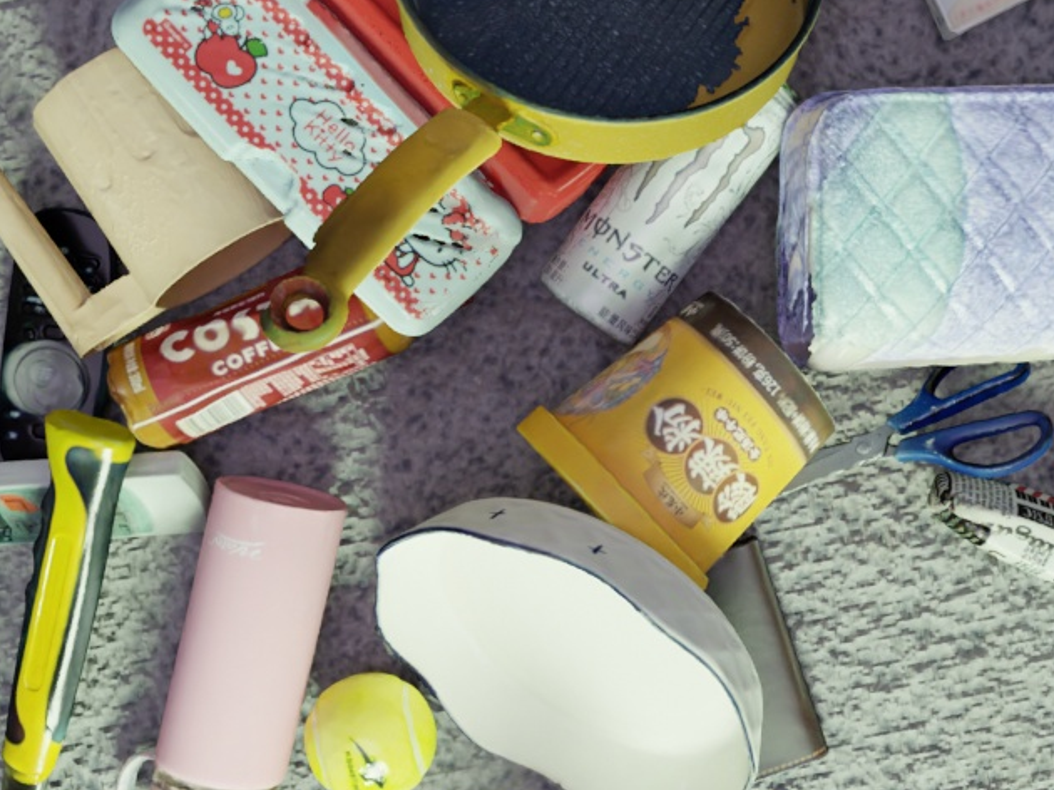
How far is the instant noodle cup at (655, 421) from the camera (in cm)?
73.8
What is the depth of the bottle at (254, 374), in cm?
75.3
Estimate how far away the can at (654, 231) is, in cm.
74.9
